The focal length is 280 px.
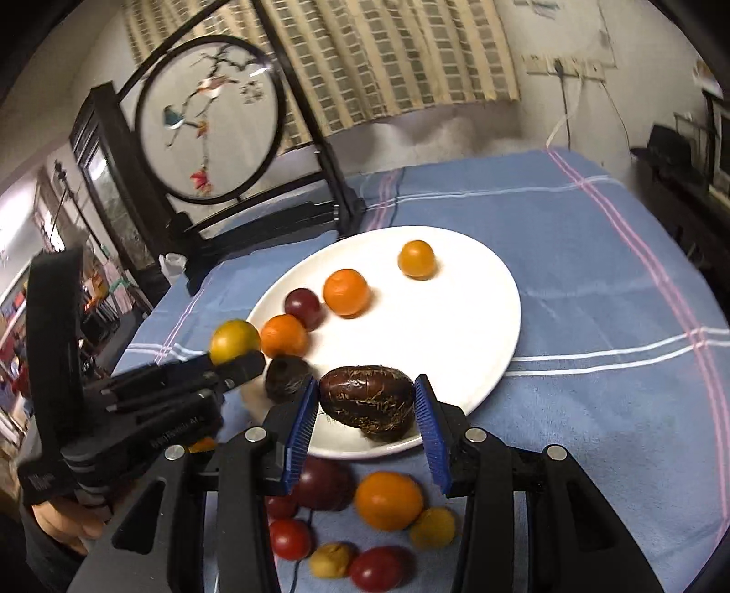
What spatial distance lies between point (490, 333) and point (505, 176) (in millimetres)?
353

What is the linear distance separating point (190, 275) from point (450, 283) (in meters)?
0.49

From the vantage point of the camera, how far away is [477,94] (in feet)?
2.00

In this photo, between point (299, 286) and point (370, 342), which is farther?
point (299, 286)

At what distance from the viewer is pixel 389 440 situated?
0.15m

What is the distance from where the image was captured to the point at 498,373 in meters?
0.15

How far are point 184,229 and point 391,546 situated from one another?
59.6 cm

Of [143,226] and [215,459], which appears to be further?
[143,226]

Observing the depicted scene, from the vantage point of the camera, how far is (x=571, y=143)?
26.37 inches

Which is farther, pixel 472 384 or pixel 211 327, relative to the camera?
pixel 211 327

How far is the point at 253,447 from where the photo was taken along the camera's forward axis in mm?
68

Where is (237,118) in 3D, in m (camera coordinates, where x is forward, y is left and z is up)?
(0.313, 0.193, 0.285)

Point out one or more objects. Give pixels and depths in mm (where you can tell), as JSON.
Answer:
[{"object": "dark plum", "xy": [324, 484], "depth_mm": 142}, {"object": "black-framed round screen", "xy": [208, 119], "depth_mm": 307}, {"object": "blue striped cloth", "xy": [616, 411]}, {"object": "dark brown rough-skinned fruit", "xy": [367, 397], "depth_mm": 106}]

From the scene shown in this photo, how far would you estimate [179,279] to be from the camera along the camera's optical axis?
1.824 feet

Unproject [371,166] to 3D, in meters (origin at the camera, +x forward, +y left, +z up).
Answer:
(0.990, -0.019, 0.560)

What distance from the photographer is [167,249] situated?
1.29 m

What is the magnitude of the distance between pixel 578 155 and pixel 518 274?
1.298ft

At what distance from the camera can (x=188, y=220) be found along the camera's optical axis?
0.47m
